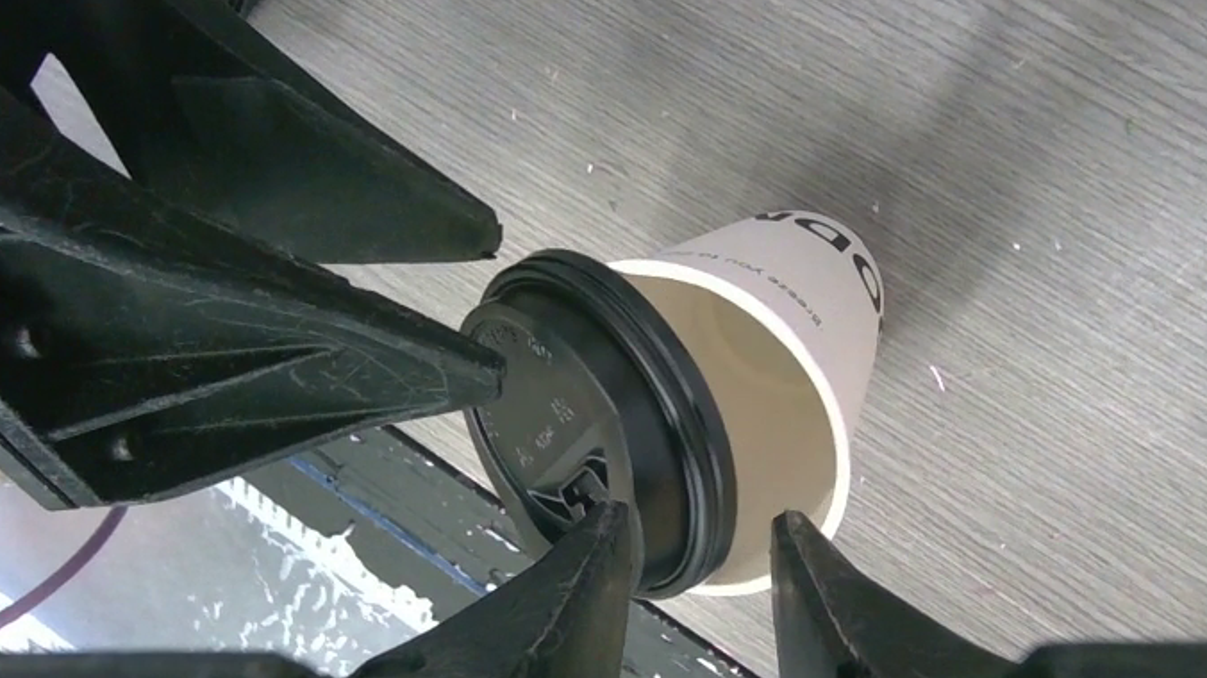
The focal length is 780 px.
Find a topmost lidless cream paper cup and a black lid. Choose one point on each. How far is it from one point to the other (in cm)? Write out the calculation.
Topmost lidless cream paper cup: at (763, 291), depth ~ 16.6 cm
Black lid: at (599, 427), depth ~ 15.9 cm
Offset in the image plane ~ 4.5 cm
Depth offset = 16.6 - 15.9 = 0.7 cm
Distance = sqrt(offset in the image plane**2 + depth offset**2) = sqrt(4.5**2 + 0.7**2) = 4.6 cm
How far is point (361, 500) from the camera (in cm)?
42.1
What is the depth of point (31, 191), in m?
0.10
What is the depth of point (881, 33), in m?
0.22
